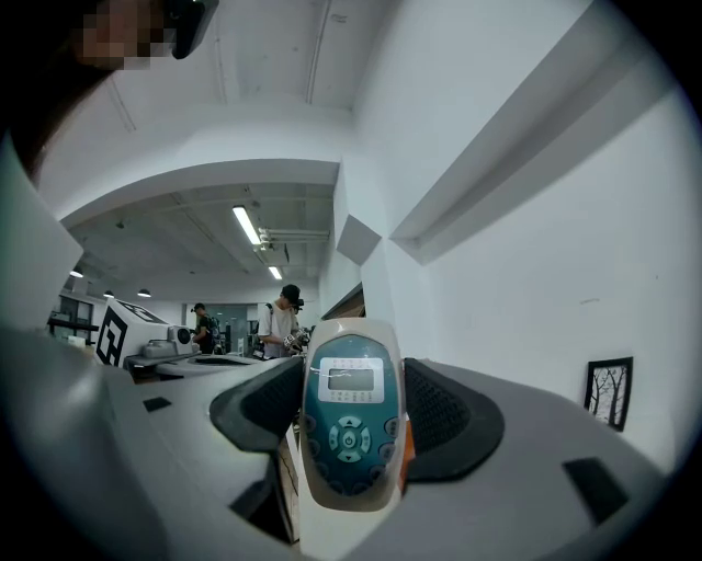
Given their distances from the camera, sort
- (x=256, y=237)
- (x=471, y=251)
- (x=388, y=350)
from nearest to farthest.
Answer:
(x=388, y=350)
(x=471, y=251)
(x=256, y=237)

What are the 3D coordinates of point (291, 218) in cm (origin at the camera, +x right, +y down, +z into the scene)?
(-123.6, -119.5, 306.1)

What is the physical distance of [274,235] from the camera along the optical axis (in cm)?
297.1

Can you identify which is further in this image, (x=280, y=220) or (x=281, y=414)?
(x=280, y=220)

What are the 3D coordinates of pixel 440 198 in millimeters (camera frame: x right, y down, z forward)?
(318, -292, 529)

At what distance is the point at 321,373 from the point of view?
0.081 metres

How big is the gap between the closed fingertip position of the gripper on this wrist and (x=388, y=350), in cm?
3.5

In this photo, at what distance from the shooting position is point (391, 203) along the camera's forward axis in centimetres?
74.9

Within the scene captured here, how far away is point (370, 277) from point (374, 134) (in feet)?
3.099

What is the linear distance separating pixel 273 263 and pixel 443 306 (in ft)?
14.923

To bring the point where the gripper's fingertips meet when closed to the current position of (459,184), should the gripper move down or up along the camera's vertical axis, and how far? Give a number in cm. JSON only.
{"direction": "up", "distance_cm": 36.9}

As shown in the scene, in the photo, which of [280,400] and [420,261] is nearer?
[280,400]

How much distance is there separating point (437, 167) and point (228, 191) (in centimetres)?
300.8

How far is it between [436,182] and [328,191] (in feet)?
8.104

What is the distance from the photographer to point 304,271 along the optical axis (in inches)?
198.76

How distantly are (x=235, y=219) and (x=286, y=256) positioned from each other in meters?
1.579

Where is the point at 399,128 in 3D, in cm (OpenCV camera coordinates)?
(21.8, -70.3, 60.0)

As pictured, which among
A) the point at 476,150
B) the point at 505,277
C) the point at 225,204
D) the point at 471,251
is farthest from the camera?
the point at 225,204

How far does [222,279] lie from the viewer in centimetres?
442.1

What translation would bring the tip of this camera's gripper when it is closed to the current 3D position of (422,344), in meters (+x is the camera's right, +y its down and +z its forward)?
(0.313, 0.239, 0.561)

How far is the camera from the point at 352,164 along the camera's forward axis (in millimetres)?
922

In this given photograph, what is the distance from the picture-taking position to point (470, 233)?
1.681 feet

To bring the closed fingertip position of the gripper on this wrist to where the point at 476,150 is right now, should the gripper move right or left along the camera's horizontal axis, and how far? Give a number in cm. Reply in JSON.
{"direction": "right", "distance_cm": 34.6}

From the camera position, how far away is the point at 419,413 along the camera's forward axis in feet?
0.212

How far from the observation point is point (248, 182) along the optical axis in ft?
3.355

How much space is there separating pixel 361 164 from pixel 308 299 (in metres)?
4.503

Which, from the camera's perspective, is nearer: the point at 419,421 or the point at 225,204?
the point at 419,421
